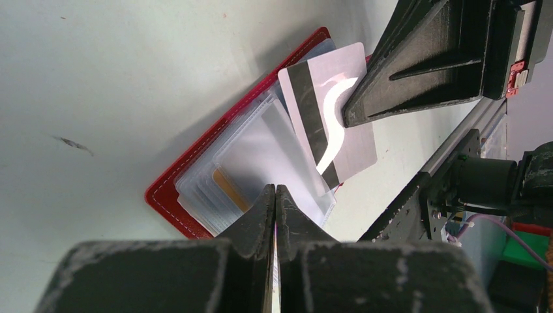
Question: depth from camera for the surface at (330, 100)
[centimeters] A rough figure will do.
Answer: roughly 17 centimetres

Question: Is it the surface at (240, 172) or the surface at (394, 110) that's closer to the camera?
Answer: the surface at (240, 172)

Question: please estimate depth for the surface at (531, 211)
[centimeters] A rough figure will do.
Answer: roughly 30 centimetres

Question: 30 centimetres: is the surface at (469, 68) farther than that from the camera?
Answer: nope

Question: The surface at (195, 215) is how far from the camera? [centimeters] A rough figure will do.
Answer: roughly 13 centimetres

